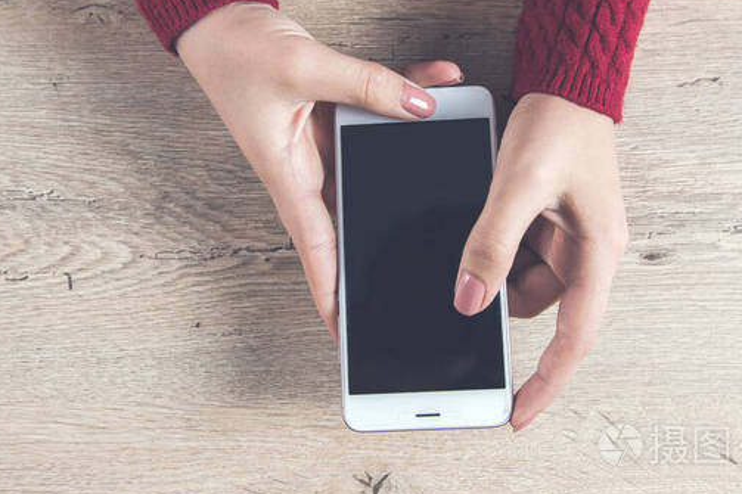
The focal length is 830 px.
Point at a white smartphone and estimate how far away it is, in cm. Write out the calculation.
Position in the image: (415, 267)
Edge pixels: (421, 426), (430, 90)
Size in pixels = sqrt((430 - 421)^2 + (426 - 90)^2) = 336 px
Real size: about 14.5 cm
Depth = focal length * real size / size in pixels = 830 * 14.5 / 336 = 35.8 cm
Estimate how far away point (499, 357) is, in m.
0.357
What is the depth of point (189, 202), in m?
0.394
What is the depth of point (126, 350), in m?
0.398
